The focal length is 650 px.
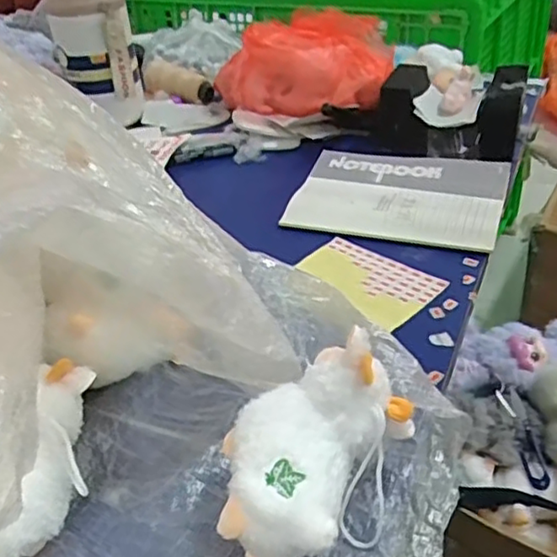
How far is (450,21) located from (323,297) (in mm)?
615

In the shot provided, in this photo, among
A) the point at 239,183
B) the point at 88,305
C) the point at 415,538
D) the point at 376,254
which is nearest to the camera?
the point at 415,538

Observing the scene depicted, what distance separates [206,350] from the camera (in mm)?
392

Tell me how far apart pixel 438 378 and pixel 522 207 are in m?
1.189

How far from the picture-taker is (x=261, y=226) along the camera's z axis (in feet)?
2.059

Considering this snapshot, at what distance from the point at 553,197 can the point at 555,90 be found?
921 mm

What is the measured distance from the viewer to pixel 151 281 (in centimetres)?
32.0

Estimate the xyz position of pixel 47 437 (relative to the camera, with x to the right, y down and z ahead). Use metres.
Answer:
(-0.123, 0.085, 0.347)

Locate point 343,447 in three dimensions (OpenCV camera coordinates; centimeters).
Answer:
(3.5, 9.1, 34.8)

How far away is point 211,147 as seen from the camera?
2.498ft

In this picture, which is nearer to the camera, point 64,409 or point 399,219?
point 64,409

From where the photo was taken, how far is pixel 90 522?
0.371 metres

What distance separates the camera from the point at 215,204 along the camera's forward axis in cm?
66.7

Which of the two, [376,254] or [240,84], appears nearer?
[376,254]

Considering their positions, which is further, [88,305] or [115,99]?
[115,99]

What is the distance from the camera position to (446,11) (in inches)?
34.85

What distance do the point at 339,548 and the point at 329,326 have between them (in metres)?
0.147

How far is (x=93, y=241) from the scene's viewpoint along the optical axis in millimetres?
296

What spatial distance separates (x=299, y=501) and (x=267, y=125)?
54.1cm

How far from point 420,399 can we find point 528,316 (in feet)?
3.335

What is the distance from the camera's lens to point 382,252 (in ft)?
1.903

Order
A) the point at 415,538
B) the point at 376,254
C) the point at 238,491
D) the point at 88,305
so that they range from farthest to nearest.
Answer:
the point at 376,254 > the point at 88,305 > the point at 415,538 > the point at 238,491

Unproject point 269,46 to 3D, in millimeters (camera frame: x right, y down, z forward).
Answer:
(-11, -264, 741)
